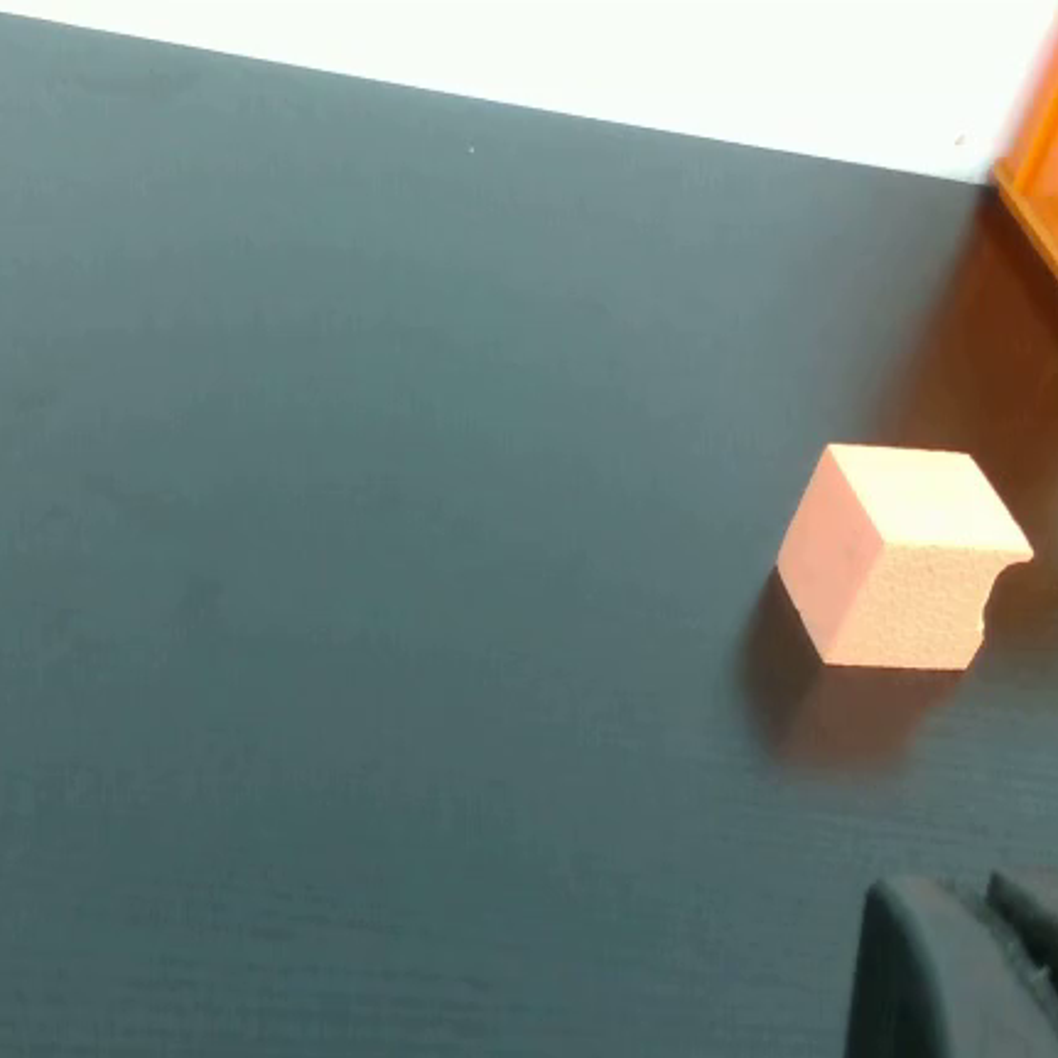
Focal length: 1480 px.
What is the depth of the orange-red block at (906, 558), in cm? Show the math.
True span ≈ 5.2 cm
Edges: (782, 550), (1007, 565)
Span in pixels = sqrt((1007 - 782)^2 + (565 - 550)^2) = 225 px
Distance from the camera = focal length * true span / span in pixels = 1480 * 5.2 / 225 = 34.2 cm
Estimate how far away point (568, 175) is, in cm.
52.1
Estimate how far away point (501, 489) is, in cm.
37.2
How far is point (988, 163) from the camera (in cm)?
57.9
